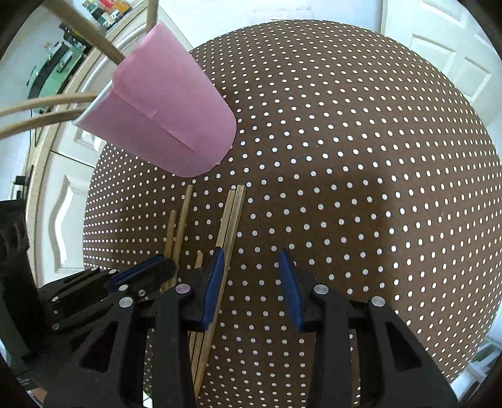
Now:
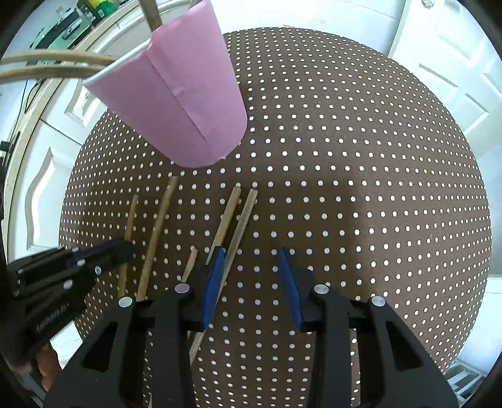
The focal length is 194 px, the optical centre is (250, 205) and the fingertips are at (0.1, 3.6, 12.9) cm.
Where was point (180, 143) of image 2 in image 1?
[173, 157]
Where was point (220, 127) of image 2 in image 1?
[205, 136]
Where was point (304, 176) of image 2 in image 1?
[297, 169]
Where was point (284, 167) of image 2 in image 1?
[275, 163]
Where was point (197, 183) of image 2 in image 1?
[197, 191]
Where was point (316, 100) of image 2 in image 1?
[301, 90]
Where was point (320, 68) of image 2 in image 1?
[303, 58]
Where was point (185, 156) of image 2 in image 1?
[182, 168]
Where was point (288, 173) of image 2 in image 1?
[280, 169]
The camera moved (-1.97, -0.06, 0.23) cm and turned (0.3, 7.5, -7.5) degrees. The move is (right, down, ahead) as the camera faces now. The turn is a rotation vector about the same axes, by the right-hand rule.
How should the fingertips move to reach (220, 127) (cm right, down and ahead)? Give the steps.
Same point in image 1: (205, 136)
Lens distortion: small
Without the rotation = (205, 136) rotated by (-0.3, -7.5, 7.5) degrees = (187, 127)
Shift in x = 187 − 220 = -33 px
Pixels from centre = 187 − 250 = -63 px
Depth = (focal length × move right − pixels from centre × move ahead) / shift = (194 × (-1.97) − (-63) × 0.23) / (-33) = (-382.18 − (-14.49)) / (-33) = -367.69 / (-33) = 11.1 cm
Right of the camera ≈ -1.9 cm
Down from the camera ≈ -4.8 cm
From the fingertips = (right, down, depth) − fingertips = (-1.9, -4.8, 11.1) − (0.1, 3.6, 12.9) = (-2.0, -8.4, -1.8) cm
Between the fingers? no
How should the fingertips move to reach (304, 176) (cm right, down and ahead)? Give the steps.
Same point in image 1: (297, 169)
Lens distortion: small
Without the rotation = (297, 169) rotated by (-0.3, -7.5, 7.5) degrees = (275, 176)
Shift in x = 275 − 304 = -29 px
Pixels from centre = 275 − 250 = 25 px
Depth = (focal length × move right − pixels from centre × move ahead) / shift = (194 × (-1.97) − 25 × 0.23) / (-29) = (-382.18 − 5.75) / (-29) = -387.93 / (-29) = 13.4 cm
Right of the camera ≈ 3.9 cm
Down from the camera ≈ -2.1 cm
From the fingertips = (right, down, depth) − fingertips = (3.9, -2.1, 13.4) − (0.1, 3.6, 12.9) = (3.8, -5.7, 0.5) cm
Between the fingers? no
